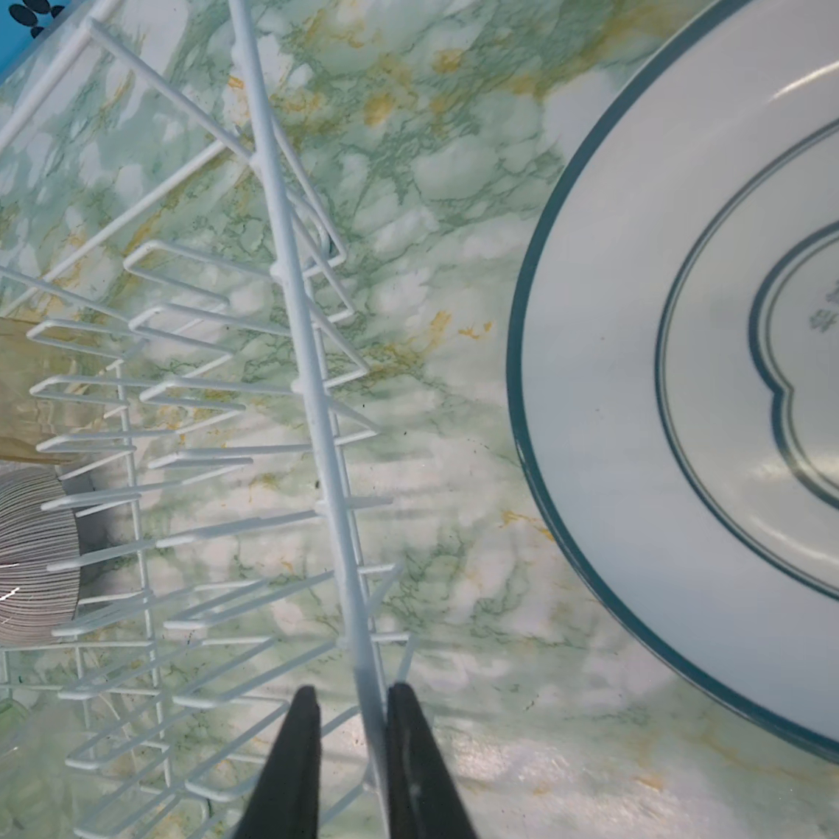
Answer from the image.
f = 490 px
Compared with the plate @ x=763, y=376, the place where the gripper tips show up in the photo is lower.
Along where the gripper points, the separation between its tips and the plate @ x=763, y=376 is 0.058 m.
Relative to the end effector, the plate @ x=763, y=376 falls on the right.
